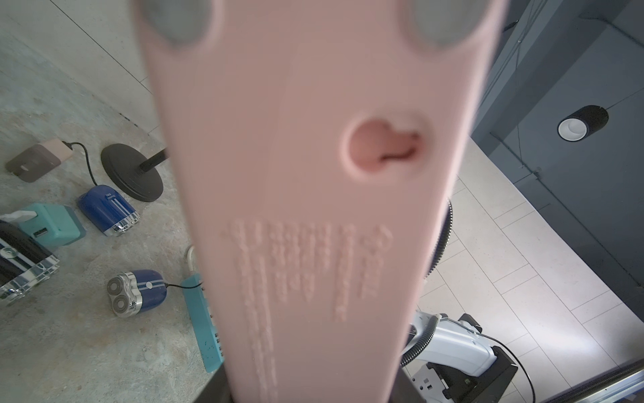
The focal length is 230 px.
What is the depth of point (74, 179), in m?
0.306
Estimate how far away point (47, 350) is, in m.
0.206
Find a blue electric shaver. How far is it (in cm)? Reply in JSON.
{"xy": [136, 293], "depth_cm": 29.8}
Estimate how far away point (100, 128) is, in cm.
38.4
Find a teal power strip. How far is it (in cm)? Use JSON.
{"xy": [205, 324], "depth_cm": 37.7}
